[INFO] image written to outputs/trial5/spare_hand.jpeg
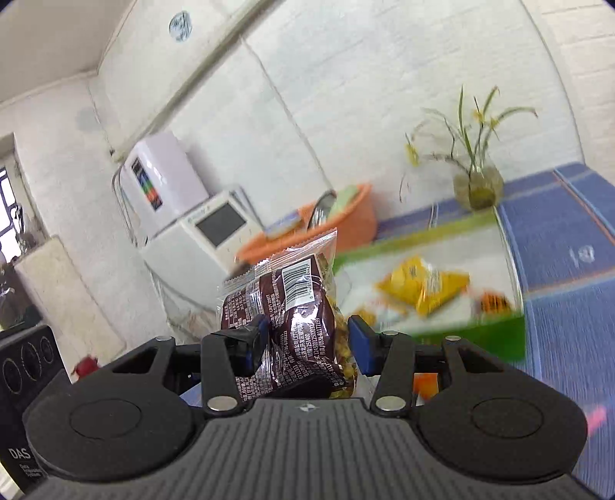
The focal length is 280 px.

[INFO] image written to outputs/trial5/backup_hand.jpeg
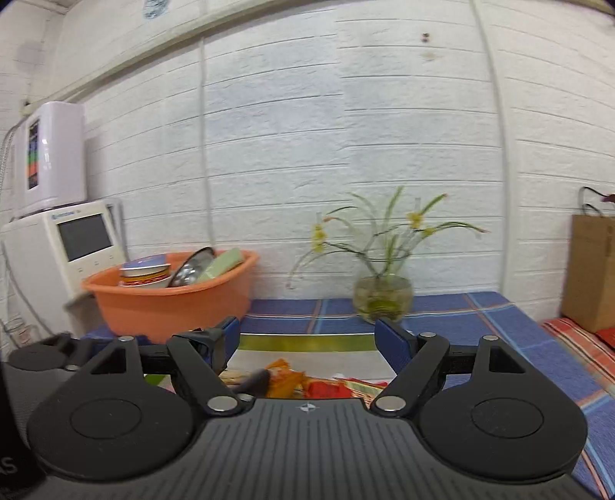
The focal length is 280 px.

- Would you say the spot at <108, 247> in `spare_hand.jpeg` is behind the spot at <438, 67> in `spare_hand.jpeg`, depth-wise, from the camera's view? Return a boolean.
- True
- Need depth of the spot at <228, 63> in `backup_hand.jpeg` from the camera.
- Approximately 53.6 cm
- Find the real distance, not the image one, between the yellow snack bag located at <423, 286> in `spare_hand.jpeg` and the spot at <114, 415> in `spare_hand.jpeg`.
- Approximately 34.3 cm
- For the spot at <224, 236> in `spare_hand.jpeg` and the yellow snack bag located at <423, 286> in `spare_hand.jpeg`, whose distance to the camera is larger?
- The spot at <224, 236> in `spare_hand.jpeg`
